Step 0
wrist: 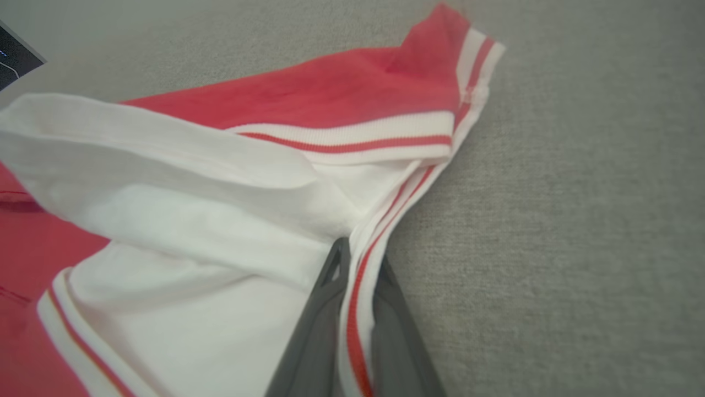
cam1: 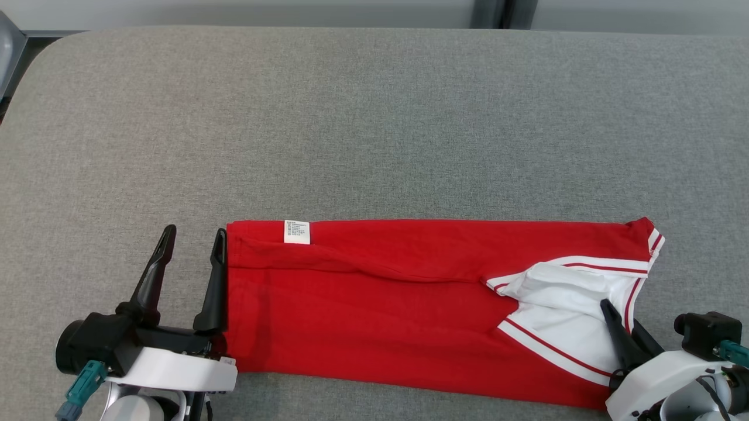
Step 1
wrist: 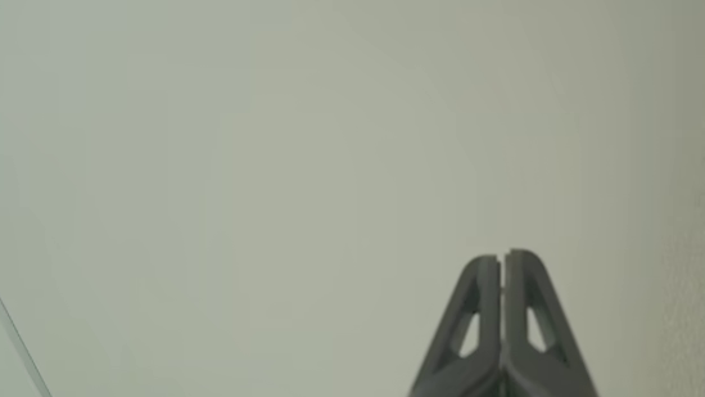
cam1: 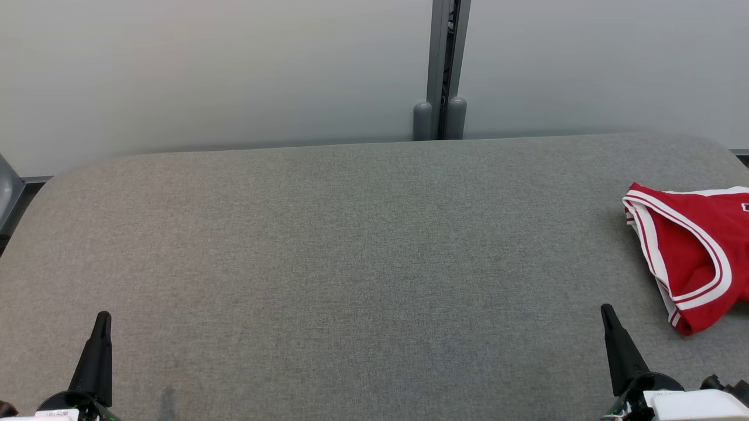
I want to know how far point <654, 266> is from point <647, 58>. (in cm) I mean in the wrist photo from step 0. 8.8 centimeters
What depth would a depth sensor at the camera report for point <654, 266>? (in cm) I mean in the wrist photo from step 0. 6.9 centimeters
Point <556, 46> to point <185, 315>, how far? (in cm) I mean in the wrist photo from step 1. 71.4 centimeters
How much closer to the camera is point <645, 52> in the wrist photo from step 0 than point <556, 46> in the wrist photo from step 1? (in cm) 62.6 centimeters
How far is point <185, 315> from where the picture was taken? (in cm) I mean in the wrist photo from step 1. 108.0 centimeters
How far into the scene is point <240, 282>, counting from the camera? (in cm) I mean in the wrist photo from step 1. 102.2 centimeters
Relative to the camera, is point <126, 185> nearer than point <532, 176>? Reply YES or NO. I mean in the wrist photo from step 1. NO
